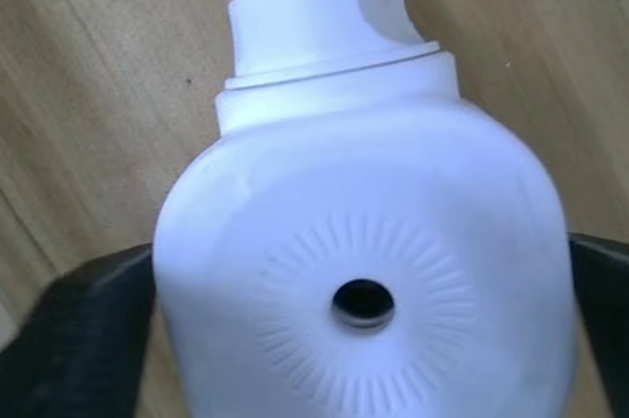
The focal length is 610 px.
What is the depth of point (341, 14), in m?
0.08
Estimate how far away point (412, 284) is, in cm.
8.3
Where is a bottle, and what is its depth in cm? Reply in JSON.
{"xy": [364, 259], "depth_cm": 8.3}
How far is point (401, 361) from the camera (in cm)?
8.7
